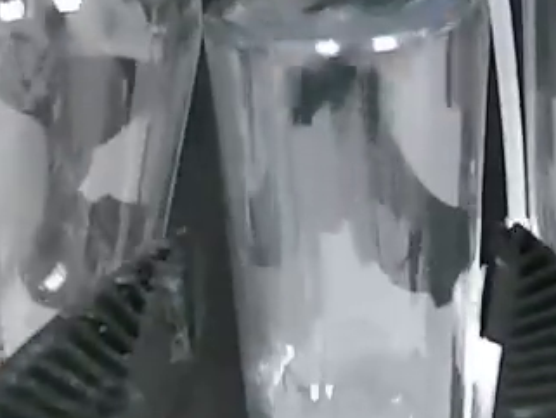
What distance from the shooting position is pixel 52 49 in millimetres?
126

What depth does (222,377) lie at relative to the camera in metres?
0.18

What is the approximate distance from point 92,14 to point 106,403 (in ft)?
0.20

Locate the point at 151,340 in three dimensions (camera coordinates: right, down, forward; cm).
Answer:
(-1.8, 1.8, 11.2)

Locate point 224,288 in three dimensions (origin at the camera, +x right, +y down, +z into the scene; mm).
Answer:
(-12, 17, 169)

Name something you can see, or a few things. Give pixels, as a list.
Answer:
- threaded bottle [40,130]

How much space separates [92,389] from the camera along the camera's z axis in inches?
3.92

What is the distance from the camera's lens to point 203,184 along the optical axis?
15.9 cm

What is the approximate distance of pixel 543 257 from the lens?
11.6 cm

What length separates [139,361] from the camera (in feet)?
0.35

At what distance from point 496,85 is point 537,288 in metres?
0.04

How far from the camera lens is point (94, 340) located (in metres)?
0.11

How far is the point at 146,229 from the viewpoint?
14.7 centimetres
